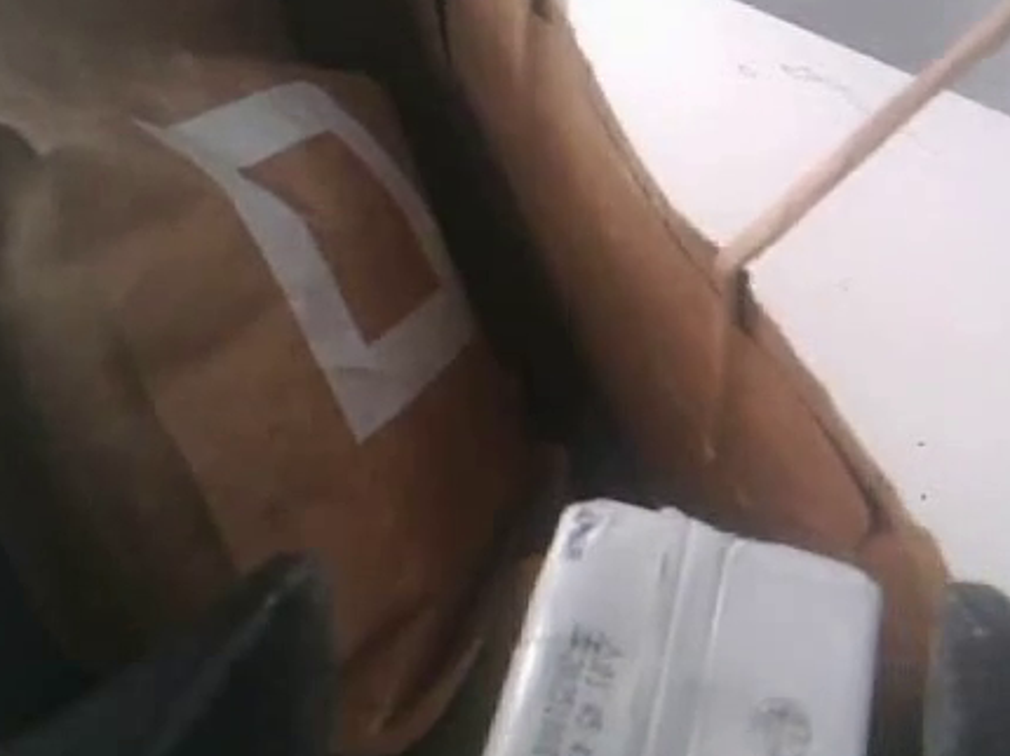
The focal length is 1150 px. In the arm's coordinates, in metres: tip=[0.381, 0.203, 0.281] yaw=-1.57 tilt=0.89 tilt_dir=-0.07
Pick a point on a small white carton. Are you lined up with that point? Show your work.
Small white carton: at (679, 736)
Where the gripper would land if it went straight down: (615, 705)
Gap right in the image ≈ 0.008 m
Gap up in the image ≈ -0.004 m
Image right, in the arm's axes = (cos(yaw), sin(yaw)) = (cos(-1.57), sin(-1.57)) = (0.001, -1.000)
Image up, in the arm's axes = (-sin(yaw), cos(yaw)) = (1.000, 0.001)
Move = gap right × image right + gap up × image up = 0.008 × (0.001, -1.000) + (-0.004) × (1.000, 0.001) = (-0.004, -0.008) m
Target = tip + move = (0.381, 0.203) + (-0.004, -0.008) = (0.377, 0.195) m
Length of the move = √((-0.004)² + (-0.008)²) = 0.009 m
Lined up (within 0.02 m)? 0.009 < 0.02, so yes
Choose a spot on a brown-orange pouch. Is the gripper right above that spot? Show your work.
Brown-orange pouch: at (200, 353)
Where the gripper would land if it went straight down: (615, 705)
Gap right in the image ≈ -0.065 m
Gap up in the image ≈ 0.059 m
Image right, in the arm's axes = (cos(yaw), sin(yaw)) = (cos(-1.57), sin(-1.57)) = (0.001, -1.000)
Image up, in the arm's axes = (-sin(yaw), cos(yaw)) = (1.000, 0.001)
Move = gap right × image right + gap up × image up = -0.065 × (0.001, -1.000) + 0.059 × (1.000, 0.001) = (0.059, 0.065) m
Target = tip + move = (0.381, 0.203) + (0.059, 0.065) = (0.440, 0.268) m
Length of the move = √(0.059² + 0.065²) = 0.088 m
Lined up (within 0.02 m)? 0.088 ≥ 0.02, so no
